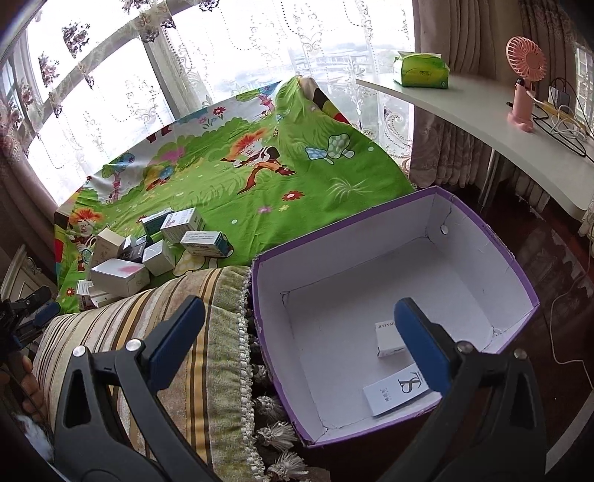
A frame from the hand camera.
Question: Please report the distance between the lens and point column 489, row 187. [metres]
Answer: It's 0.560 metres away.

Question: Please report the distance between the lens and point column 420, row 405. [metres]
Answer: It's 0.176 metres away.

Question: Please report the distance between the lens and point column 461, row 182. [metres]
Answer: It's 0.964 metres away.

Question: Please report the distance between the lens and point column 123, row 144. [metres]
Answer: It's 0.628 metres away.

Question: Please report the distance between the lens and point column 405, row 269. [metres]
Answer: It's 0.349 metres away.

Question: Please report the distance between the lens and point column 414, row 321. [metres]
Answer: It's 0.084 metres away.

